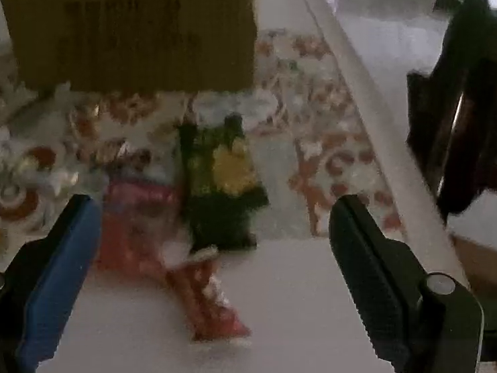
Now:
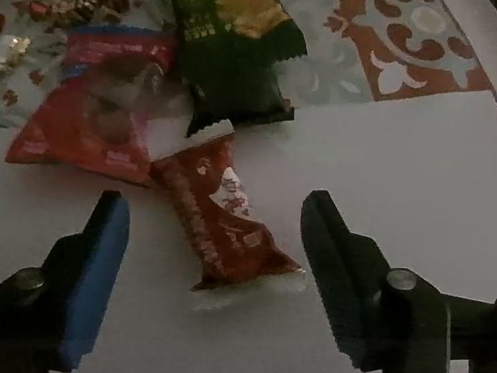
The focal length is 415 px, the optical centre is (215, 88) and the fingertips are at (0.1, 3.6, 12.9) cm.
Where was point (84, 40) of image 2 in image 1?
[121, 184]
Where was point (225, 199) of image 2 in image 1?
[210, 293]
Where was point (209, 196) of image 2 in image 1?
[201, 290]
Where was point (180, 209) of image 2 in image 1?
[183, 298]
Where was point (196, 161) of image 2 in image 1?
[194, 270]
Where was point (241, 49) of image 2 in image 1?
[226, 203]
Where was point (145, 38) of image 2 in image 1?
[163, 188]
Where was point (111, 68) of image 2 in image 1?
[142, 208]
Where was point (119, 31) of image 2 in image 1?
[146, 181]
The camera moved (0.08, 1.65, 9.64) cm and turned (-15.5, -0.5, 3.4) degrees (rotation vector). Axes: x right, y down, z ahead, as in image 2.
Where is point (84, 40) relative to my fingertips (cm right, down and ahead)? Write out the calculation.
In image 1: (121, 184)
Lens distortion: small
Corrected for the turn = (121, 184) rotated by (15.5, 0.5, -3.4) degrees = (130, 75)
Shift in x = 130 − 84 = 46 px
Pixels from centre = 130 − 215 = -85 px
Depth = (focal length × move right − pixels from centre × move ahead) / shift = (415 × 0.08 − (-85) × 9.64) / 46 = (33.2 − (-819.4)) / 46 = 852.6 / 46 = 18.5 cm
Right of the camera ≈ -6.1 cm
Down from the camera ≈ -2.2 cm
Offset = (right, down, depth) − fingertips = (-6.1, -2.2, 18.5) − (0.1, 3.6, 12.9) = (-6.2, -5.8, 5.6) cm
If I closed now, would that point be between the fingertips? no
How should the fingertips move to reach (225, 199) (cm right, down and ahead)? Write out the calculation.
In image 1: (210, 293)
Lens distortion: too large to triangulate
Estimated depth ≈ 12.1 cm
Right of the camera = (x − centre x) × depth / focal length = (225 − 215) × 12.1 / 415 = 0.3 cm
Down from the camera = (y − centre y) × depth / focal length = (199 − 88) × 12.1 / 415 = 3.2 cm
Offset = (right, down, depth) − fingertips = (0.3, 3.2, 12.1) − (0.1, 3.6, 12.9) = (0.2, -0.4, -0.8) cm
If I closed now, would that point be between the fingertips? yes
